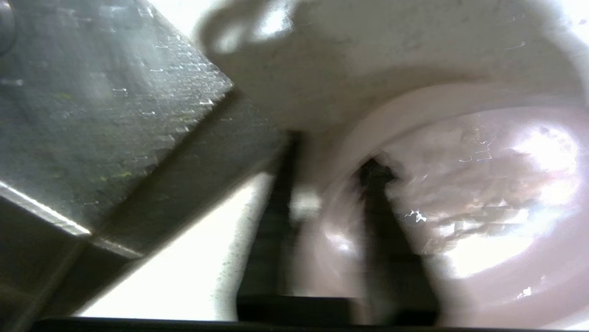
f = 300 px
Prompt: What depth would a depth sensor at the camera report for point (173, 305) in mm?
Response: 209

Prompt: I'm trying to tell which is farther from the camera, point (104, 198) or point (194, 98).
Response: point (104, 198)

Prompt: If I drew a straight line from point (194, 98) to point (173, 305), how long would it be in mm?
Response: 220

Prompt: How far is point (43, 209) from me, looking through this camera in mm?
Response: 474

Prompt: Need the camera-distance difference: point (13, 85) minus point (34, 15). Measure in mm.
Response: 53

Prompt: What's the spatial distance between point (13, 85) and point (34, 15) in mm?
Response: 105

